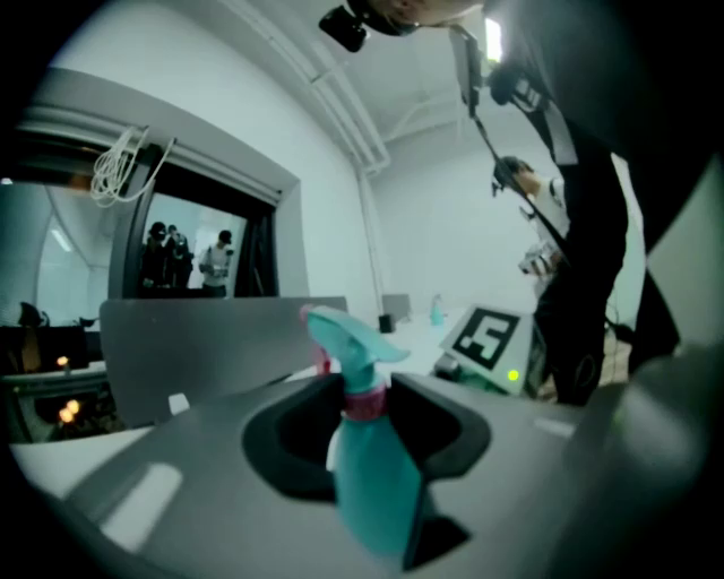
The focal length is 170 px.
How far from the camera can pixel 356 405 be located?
9.0 cm

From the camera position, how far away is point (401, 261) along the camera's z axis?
2076mm

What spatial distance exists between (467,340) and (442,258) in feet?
6.46

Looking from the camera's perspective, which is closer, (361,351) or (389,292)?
(361,351)

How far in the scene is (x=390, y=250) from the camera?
2124mm

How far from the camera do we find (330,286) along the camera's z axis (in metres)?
1.04

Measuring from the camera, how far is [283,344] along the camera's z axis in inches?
18.28

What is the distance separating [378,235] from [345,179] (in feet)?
2.48

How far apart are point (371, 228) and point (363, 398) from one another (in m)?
1.94

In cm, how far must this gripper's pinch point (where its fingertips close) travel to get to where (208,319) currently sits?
39.6

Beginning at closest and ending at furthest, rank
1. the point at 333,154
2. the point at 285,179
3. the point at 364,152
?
the point at 285,179
the point at 333,154
the point at 364,152

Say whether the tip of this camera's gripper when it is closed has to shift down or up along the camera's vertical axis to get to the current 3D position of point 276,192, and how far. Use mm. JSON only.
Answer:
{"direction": "up", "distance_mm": 680}

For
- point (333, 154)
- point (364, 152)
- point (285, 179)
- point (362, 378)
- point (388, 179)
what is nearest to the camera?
point (362, 378)

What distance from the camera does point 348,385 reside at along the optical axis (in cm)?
9.2

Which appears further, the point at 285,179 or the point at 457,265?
the point at 457,265

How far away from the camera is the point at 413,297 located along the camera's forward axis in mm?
2019

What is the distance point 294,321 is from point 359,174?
6.977ft

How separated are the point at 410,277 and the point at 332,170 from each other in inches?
56.86

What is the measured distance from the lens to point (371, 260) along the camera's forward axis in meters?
1.85

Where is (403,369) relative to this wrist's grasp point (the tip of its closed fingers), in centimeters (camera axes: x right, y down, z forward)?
(10.3, 16.9, 33.4)

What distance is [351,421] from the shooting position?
3.46 inches

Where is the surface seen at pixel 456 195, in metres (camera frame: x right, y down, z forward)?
(1.138, -1.163, 1.778)

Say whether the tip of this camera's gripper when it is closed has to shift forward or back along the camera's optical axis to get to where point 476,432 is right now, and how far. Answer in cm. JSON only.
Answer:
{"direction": "back", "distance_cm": 7.3}

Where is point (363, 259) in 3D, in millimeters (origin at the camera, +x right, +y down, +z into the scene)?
(2, -301, 1671)

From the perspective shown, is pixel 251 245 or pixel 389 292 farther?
pixel 389 292

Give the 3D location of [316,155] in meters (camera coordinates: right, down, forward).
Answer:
(-0.379, -1.081, 1.134)

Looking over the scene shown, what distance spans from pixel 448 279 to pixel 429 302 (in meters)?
0.35
